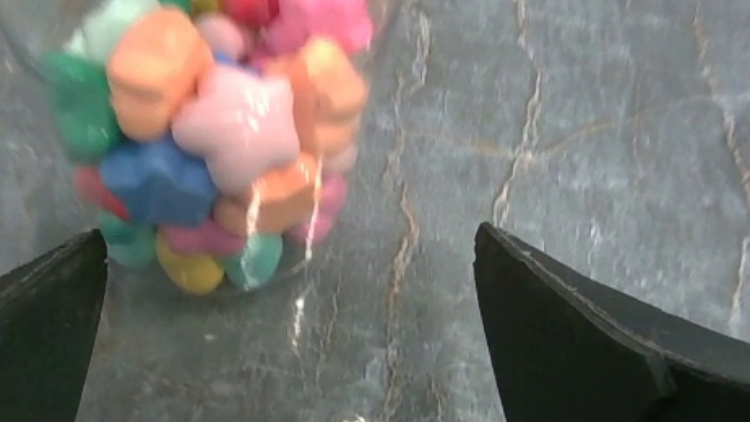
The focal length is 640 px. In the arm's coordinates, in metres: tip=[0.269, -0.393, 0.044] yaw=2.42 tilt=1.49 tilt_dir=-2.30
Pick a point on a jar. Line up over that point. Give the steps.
Jar: at (200, 138)
Where the gripper would land: (291, 245)
Error right in the picture ≈ -0.017 m
Error up in the picture ≈ 0.000 m
Picture right, in the arm's axes = (cos(yaw), sin(yaw)) = (cos(2.42), sin(2.42)) = (-0.751, 0.661)
Picture up, in the arm's axes = (-sin(yaw), cos(yaw)) = (-0.661, -0.751)
Move = error right · picture right + error up · picture up = -0.017 · (-0.751, 0.661) + 0.000 · (-0.661, -0.751) = (0.013, -0.011) m
Goal = tip + move = (0.269, -0.393) + (0.013, -0.011) = (0.282, -0.404) m
Length of the move = √(0.013² + (-0.011)²) = 0.017 m
Already lined up (within 0.02 m)? 0.017 < 0.02, so yes
